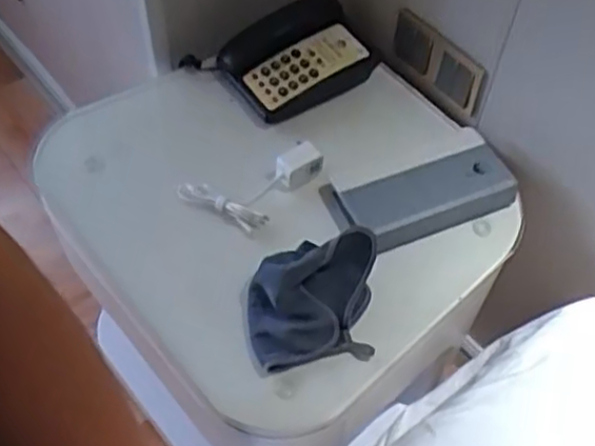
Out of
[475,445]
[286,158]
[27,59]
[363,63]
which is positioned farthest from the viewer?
[27,59]

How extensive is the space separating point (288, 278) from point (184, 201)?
0.722 ft

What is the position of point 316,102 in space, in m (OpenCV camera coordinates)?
(0.030, -0.185, 1.140)

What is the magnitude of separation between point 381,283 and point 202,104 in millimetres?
399

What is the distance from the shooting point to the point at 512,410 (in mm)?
877

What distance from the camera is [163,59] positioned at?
3.869 ft

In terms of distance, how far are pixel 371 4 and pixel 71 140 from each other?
1.597ft

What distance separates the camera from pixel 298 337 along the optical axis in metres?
0.863

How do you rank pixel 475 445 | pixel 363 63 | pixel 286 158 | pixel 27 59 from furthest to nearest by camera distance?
pixel 27 59 > pixel 363 63 > pixel 286 158 > pixel 475 445

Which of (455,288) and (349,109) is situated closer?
(455,288)

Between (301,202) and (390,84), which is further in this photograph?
(390,84)

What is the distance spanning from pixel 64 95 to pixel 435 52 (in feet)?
3.298

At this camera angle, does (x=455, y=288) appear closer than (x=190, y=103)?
Yes

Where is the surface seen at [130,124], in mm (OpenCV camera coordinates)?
(-251, -146, 1123)

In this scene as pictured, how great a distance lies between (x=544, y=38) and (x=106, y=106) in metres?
0.651

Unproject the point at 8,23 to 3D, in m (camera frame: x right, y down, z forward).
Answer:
(-0.716, -0.493, 1.894)

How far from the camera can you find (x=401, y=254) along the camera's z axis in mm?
983

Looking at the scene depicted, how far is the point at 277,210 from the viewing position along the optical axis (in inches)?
39.80

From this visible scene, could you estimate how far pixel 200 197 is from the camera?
995 millimetres

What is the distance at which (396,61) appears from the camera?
3.845ft

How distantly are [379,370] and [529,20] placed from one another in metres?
0.512

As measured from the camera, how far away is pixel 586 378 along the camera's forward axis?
2.918 ft

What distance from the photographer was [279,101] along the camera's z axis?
1092 millimetres
